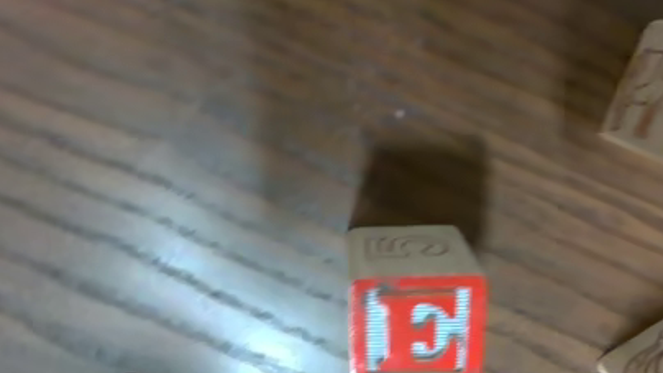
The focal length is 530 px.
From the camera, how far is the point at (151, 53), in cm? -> 13.1
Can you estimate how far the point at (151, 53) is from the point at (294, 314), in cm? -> 7.7
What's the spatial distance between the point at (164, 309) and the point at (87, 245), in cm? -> 2.7
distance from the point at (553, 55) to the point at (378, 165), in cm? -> 5.0
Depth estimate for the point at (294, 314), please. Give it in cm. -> 15.0
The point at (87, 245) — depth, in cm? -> 14.5
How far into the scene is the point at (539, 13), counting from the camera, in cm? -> 12.6
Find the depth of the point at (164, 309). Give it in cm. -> 15.0
